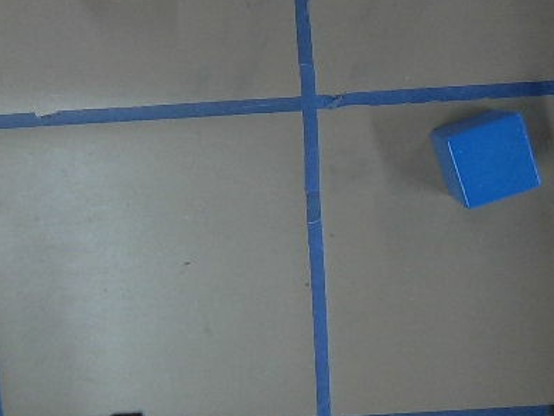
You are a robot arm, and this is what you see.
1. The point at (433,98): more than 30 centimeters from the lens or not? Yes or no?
yes
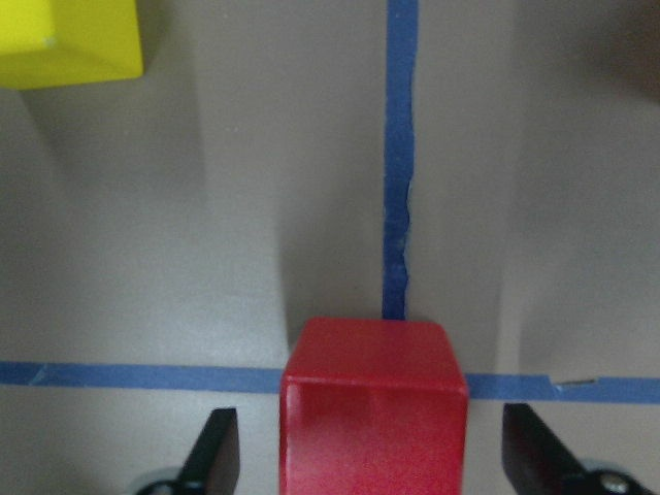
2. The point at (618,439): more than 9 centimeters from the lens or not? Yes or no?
yes
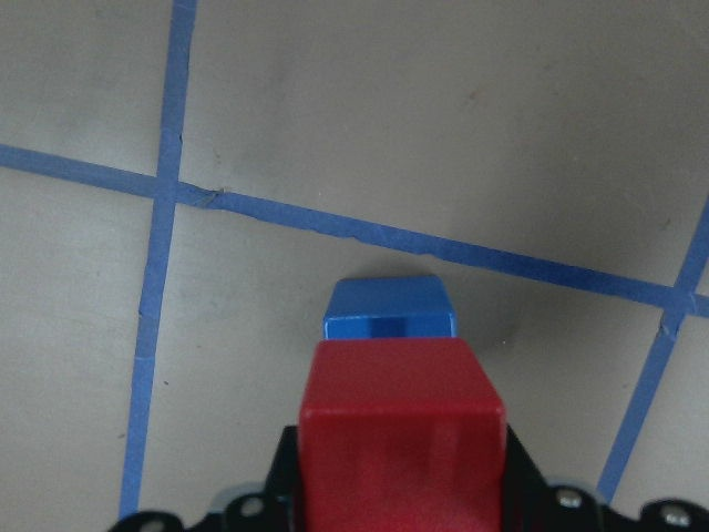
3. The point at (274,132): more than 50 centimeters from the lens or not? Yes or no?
no
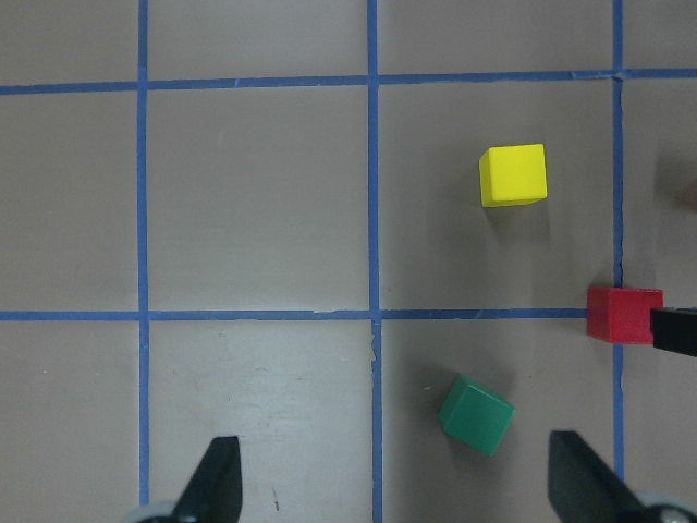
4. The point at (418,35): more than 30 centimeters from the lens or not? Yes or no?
yes
